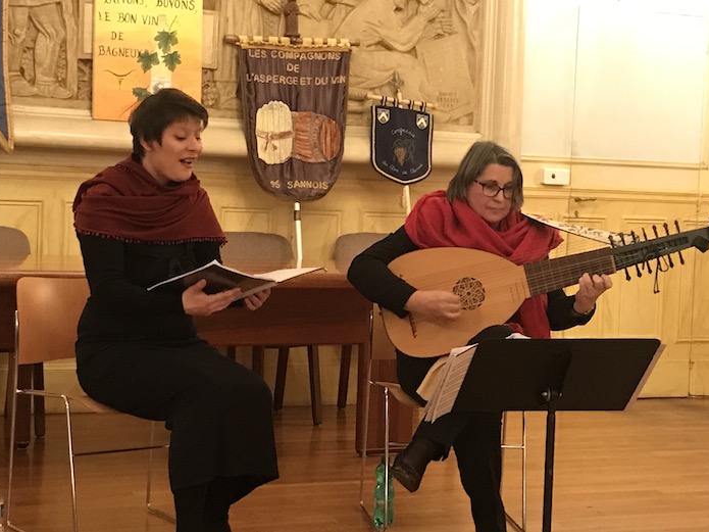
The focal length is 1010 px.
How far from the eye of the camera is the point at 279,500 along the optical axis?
3337 mm

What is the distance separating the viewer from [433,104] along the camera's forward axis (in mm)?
5343

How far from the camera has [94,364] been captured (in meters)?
2.56

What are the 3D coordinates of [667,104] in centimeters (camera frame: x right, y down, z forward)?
(174, -90, 563)

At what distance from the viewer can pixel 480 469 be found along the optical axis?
264cm

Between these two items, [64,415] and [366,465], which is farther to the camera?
[64,415]

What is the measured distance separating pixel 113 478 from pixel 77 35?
2.29 m

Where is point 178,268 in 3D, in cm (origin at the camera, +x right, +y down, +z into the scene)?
(-46, 1, 263)

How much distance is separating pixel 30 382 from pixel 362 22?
2513mm

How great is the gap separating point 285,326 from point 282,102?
176 cm

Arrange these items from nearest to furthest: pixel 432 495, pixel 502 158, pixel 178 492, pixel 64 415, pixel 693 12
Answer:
pixel 178 492, pixel 502 158, pixel 432 495, pixel 64 415, pixel 693 12

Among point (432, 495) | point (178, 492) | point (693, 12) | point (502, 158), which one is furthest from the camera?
point (693, 12)

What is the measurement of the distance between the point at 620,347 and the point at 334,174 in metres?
3.06

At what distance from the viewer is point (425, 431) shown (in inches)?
101

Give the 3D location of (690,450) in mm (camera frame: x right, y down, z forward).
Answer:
(1446, 795, 4360)

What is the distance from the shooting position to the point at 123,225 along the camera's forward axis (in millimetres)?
2548

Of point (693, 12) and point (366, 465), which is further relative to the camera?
point (693, 12)

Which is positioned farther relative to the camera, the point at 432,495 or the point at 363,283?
the point at 432,495

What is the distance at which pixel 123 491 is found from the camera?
3412 millimetres

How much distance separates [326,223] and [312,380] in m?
0.95

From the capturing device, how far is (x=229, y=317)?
3560 mm

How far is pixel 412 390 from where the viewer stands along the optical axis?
113 inches

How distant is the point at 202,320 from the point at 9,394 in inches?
44.4
